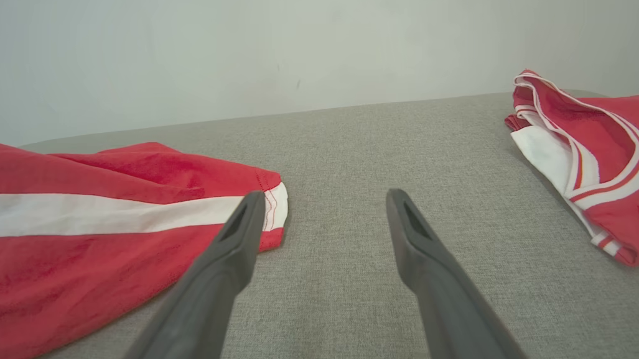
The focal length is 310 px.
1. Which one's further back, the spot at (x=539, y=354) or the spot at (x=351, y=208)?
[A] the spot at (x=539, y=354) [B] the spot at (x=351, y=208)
B
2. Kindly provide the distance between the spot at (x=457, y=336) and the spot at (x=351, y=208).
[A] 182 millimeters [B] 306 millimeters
A
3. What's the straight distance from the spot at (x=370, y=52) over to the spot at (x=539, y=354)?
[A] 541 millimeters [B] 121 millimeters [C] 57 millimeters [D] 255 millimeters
A
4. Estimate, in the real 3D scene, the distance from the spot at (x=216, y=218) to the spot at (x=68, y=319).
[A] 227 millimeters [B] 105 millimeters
B
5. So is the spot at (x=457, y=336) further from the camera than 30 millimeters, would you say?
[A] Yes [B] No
A
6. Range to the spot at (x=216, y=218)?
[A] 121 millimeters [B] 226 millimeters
B
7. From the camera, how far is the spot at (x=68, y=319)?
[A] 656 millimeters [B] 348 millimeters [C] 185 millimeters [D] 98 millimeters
C
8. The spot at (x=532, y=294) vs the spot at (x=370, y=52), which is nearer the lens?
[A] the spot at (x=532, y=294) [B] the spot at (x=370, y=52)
A
